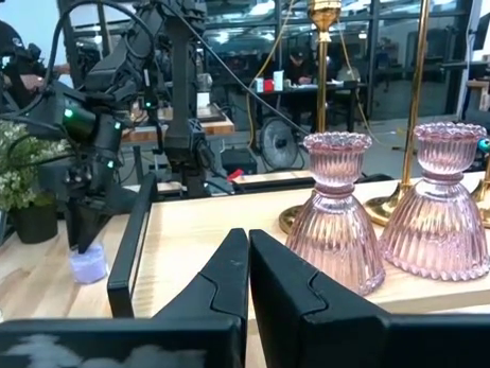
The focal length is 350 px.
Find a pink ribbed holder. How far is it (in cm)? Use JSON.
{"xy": [433, 238], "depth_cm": 21.7}
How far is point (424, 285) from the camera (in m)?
0.210
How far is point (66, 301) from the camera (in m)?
0.453
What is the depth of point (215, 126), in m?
1.683
